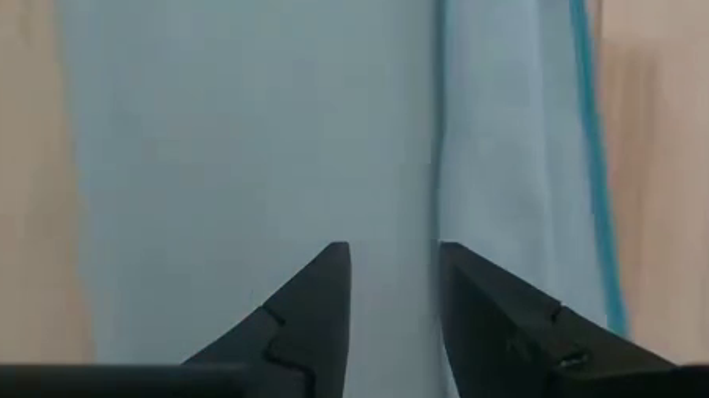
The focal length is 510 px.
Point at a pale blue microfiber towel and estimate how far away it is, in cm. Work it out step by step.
Pixel: (260, 25)
Edge pixels: (79, 184), (584, 136)
Span in the image = sqrt((584 - 79)^2 + (184 - 136)^2) = 507 px
True span ≈ 15.5 cm
Distance from the camera = focal length * true span / span in the image = 510 * 15.5 / 507 = 15.6 cm
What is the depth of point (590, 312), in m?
0.166
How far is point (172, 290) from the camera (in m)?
0.144
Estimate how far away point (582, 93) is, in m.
0.168
